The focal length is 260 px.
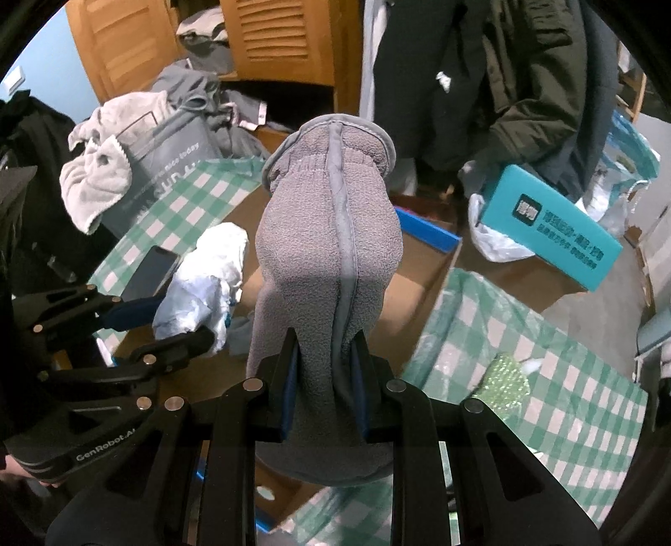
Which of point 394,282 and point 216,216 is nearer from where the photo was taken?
point 394,282

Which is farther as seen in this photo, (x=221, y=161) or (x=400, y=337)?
(x=221, y=161)

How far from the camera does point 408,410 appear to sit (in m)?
0.066

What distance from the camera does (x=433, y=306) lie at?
198 millimetres

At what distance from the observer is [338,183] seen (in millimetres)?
121

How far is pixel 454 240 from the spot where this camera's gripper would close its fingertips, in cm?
17.0

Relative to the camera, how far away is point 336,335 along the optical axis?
103 mm

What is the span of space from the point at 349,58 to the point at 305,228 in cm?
67.1

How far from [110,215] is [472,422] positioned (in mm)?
639

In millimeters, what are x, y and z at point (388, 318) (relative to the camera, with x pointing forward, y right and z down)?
(308, 77, 57)

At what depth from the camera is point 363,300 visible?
4.30 inches

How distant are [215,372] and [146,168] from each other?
0.445 meters

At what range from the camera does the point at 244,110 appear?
2.623ft

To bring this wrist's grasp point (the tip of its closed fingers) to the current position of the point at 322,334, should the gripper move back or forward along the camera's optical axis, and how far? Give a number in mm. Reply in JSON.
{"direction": "back", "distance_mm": 25}

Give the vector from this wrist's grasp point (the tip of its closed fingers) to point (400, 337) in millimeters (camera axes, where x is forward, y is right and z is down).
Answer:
(164, 89, 42)

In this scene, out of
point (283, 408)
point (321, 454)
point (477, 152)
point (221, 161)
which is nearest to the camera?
point (283, 408)

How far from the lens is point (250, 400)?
0.228 ft

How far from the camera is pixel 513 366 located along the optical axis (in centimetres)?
24.5

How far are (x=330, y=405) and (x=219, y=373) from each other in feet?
0.776

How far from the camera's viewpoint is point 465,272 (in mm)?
314

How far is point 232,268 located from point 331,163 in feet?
0.295

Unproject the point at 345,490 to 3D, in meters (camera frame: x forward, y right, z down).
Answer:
(0.199, 0.022, 0.230)

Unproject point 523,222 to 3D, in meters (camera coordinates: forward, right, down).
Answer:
(0.380, 0.378, -0.093)

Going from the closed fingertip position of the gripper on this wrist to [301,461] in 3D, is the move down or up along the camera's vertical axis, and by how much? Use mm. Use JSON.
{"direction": "down", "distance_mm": 55}

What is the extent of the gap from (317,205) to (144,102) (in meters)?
0.786

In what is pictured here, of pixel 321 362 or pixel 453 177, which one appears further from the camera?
pixel 453 177

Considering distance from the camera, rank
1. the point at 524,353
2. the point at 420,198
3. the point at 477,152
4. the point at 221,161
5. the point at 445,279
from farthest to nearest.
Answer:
the point at 420,198, the point at 221,161, the point at 477,152, the point at 524,353, the point at 445,279
